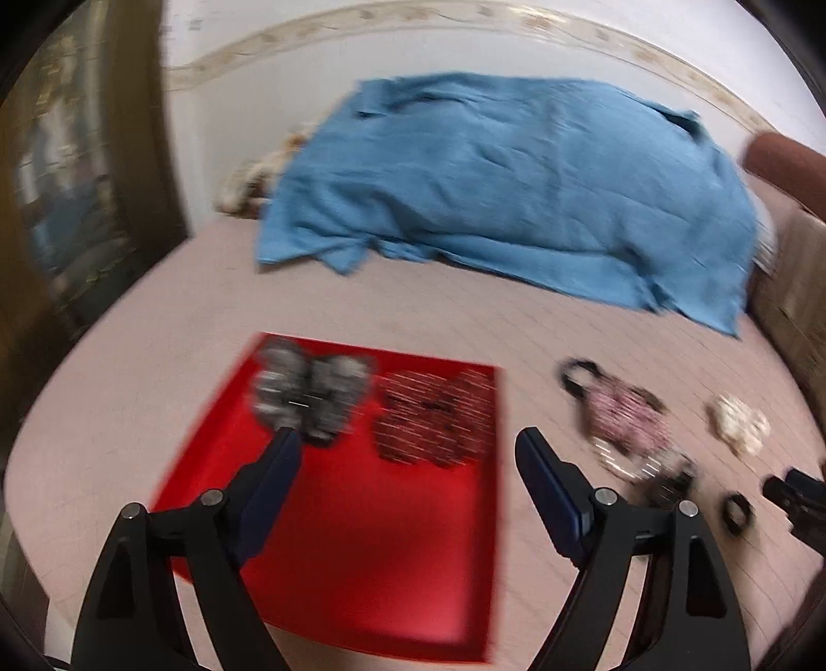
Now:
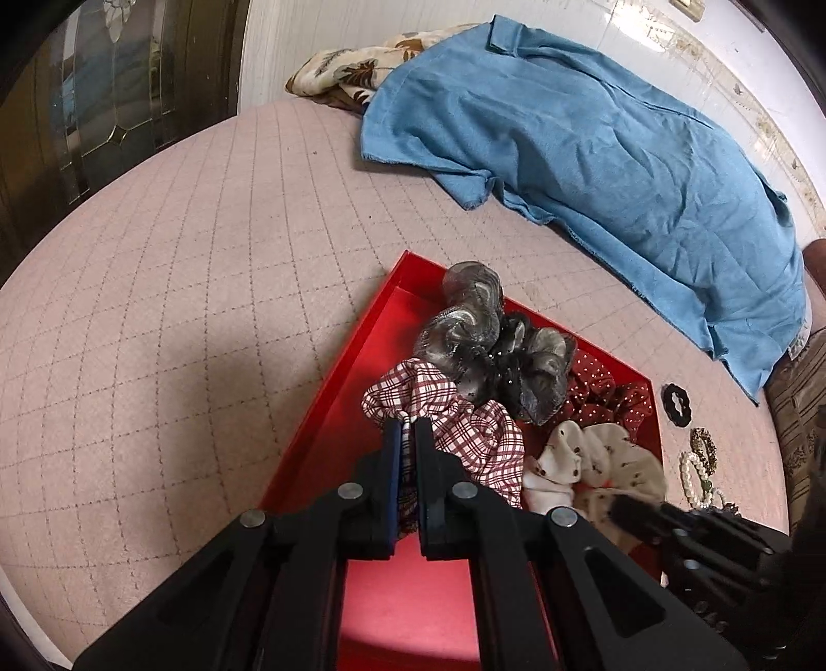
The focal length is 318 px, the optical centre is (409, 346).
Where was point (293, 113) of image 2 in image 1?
[217, 236]
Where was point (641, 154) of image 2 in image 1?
[498, 153]
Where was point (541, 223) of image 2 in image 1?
[427, 259]
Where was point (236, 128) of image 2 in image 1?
[178, 261]
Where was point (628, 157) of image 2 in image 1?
[484, 163]
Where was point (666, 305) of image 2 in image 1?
[579, 283]
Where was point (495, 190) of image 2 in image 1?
[374, 247]
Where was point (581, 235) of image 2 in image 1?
[466, 255]
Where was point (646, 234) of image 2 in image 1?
[526, 225]
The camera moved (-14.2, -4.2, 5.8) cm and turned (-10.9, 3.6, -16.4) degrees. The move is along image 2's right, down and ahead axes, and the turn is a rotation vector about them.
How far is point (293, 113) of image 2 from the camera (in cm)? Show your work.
Match in image 1: (217, 236)
Lens distortion: too large to triangulate
Depth ~ 41.7 cm
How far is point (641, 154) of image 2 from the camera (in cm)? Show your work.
Match in image 1: (498, 153)
Lens distortion: too large to triangulate
Depth ~ 31.7 cm
